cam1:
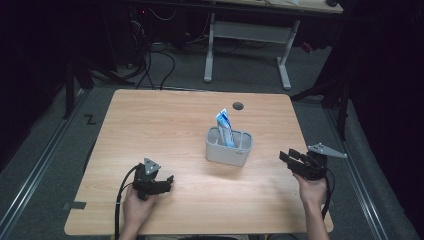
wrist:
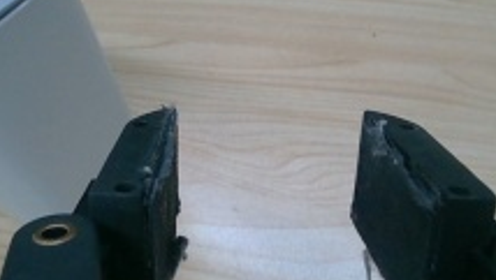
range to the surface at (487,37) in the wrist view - 271 mm.
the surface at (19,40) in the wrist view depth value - 165 mm.
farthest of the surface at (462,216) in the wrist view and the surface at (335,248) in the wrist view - The surface at (335,248) in the wrist view.
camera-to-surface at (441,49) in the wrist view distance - 271 mm.
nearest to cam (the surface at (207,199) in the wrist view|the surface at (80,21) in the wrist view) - The surface at (80,21) in the wrist view.
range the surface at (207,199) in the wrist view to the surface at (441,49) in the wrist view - 148 mm.
